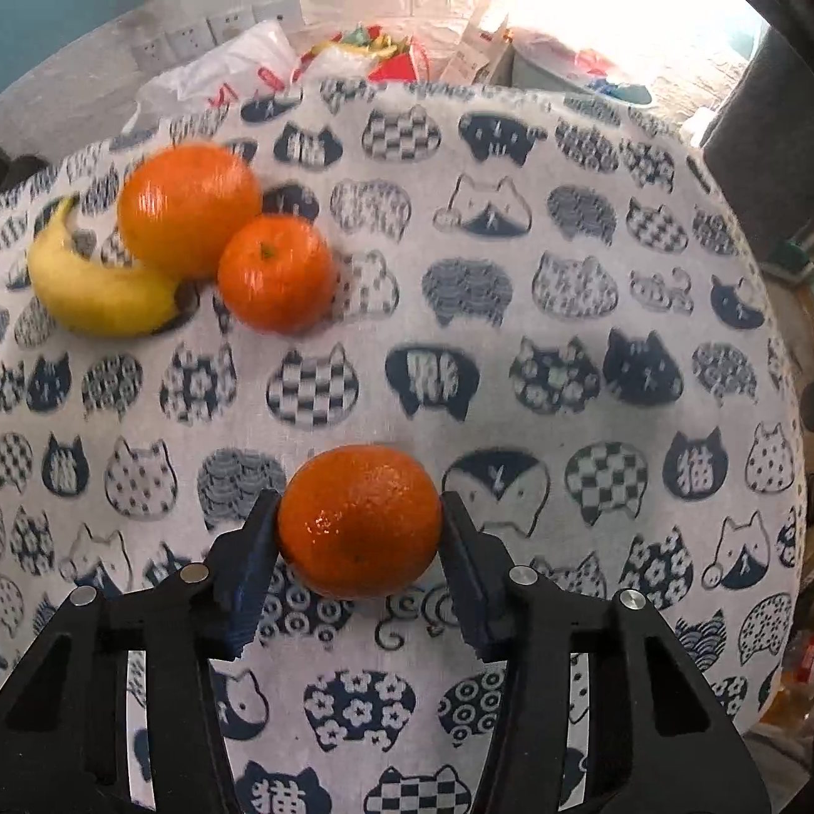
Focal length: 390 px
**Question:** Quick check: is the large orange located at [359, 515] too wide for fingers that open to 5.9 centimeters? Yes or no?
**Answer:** no

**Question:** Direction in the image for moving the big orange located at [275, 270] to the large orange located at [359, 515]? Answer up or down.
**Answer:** down

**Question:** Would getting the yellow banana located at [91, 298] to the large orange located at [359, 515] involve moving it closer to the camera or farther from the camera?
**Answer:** closer

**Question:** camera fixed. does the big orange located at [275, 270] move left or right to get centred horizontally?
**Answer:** right

